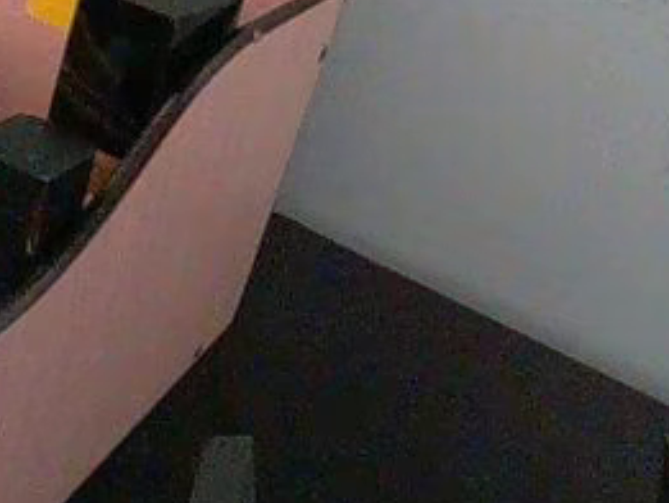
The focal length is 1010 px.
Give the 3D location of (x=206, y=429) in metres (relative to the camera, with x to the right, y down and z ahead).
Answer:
(-0.040, 0.056, 0.333)

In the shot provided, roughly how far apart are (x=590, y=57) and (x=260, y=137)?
15.8 cm

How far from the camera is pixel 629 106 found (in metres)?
0.391

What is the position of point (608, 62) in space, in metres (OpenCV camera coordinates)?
(0.108, -0.074, 0.386)

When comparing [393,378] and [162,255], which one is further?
[393,378]

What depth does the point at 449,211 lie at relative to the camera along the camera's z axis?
43.9 cm

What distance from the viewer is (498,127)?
16.28 inches

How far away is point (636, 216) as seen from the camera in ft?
1.348

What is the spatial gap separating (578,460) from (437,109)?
0.151 metres

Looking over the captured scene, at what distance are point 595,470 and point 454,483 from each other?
63 millimetres

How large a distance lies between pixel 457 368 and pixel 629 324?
87 mm

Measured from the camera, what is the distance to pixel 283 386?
0.362 m

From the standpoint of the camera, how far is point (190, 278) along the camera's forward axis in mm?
303

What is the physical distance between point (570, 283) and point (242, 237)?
0.547ft

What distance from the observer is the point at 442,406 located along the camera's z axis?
0.379 metres

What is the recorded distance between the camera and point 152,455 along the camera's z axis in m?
0.318

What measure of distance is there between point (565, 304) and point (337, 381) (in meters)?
0.122

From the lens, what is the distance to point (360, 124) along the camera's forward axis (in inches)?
17.13

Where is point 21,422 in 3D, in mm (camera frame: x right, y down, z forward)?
(-69, 38, 236)
